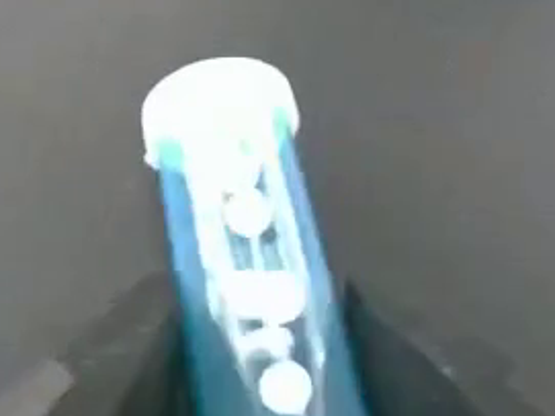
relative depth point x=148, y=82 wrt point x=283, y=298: 4 centimeters.
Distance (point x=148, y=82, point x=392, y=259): 6 centimeters.
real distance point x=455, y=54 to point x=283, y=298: 8 centimeters.
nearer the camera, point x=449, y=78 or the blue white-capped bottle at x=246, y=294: The blue white-capped bottle at x=246, y=294.
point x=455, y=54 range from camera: 14 centimeters.
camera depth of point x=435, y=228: 12 centimeters.
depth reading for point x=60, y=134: 12 centimeters.
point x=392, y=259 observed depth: 12 centimeters.
